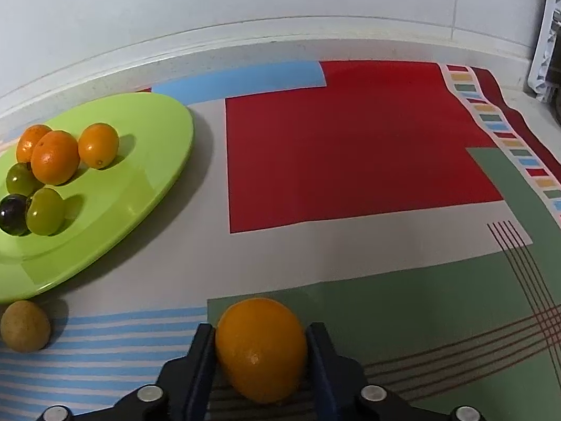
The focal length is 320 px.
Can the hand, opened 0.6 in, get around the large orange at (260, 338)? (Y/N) N.
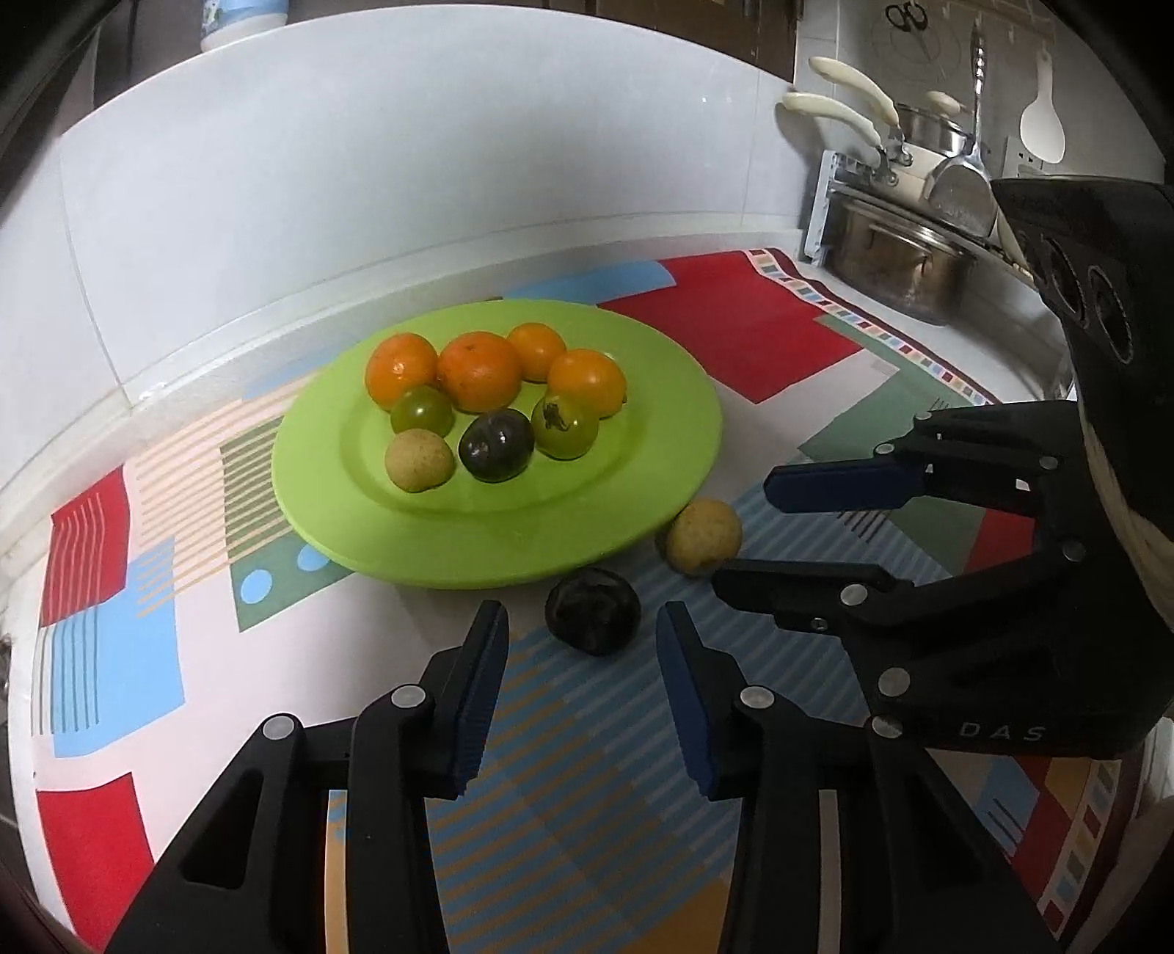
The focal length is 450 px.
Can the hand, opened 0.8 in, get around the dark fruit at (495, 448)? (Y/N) N.
